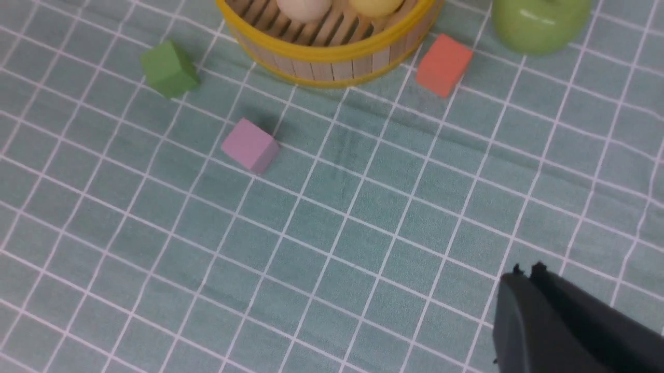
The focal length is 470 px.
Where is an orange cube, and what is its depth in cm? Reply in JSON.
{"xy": [446, 61], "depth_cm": 43.0}
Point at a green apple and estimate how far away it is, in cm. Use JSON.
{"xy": [538, 25], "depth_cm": 41.4}
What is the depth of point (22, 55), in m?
0.525
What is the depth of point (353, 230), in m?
0.444
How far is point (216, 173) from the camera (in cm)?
47.7
